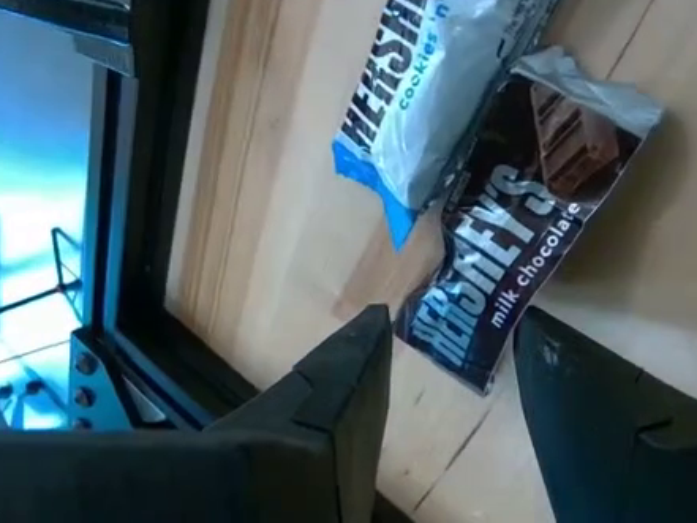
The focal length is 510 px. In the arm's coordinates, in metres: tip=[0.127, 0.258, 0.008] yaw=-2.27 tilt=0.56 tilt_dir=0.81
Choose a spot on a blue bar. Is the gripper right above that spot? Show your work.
Blue bar: at (433, 67)
Spot straight below the gripper: (474, 318)
Gap right in the image: about -0.009 m
Gap up in the image: about 0.054 m
Image right, in the arm's axes = (cos(yaw), sin(yaw)) = (cos(-2.27), sin(-2.27)) = (-0.644, -0.765)
Image up, in the arm's axes = (-sin(yaw), cos(yaw)) = (0.765, -0.644)
Move = gap right * image right + gap up * image up = -0.009 * (-0.644, -0.765) + 0.054 * (0.765, -0.644) = (0.047, -0.028) m
Goal = tip + move = (0.127, 0.258) + (0.047, -0.028) = (0.174, 0.230) m
Distance to move = sqrt(0.047^2 + (-0.028)^2) = 0.055 m
Lined up (within 0.02 m)? 0.055 >= 0.02, so no
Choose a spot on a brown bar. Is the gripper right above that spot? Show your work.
Brown bar: at (523, 239)
Spot straight below the gripper: (474, 318)
Gap right in the image: about 0.010 m
Gap up in the image: about 0.020 m
Image right, in the arm's axes = (cos(yaw), sin(yaw)) = (cos(-2.27), sin(-2.27)) = (-0.644, -0.765)
Image up, in the arm's axes = (-sin(yaw), cos(yaw)) = (0.765, -0.644)
Move = gap right * image right + gap up * image up = 0.010 * (-0.644, -0.765) + 0.020 * (0.765, -0.644) = (0.009, -0.021) m
Goal = tip + move = (0.127, 0.258) + (0.009, -0.021) = (0.136, 0.237) m
Distance to move = sqrt(0.009^2 + (-0.021)^2) = 0.023 m
Lined up (within 0.02 m)? 0.023 >= 0.02, so no
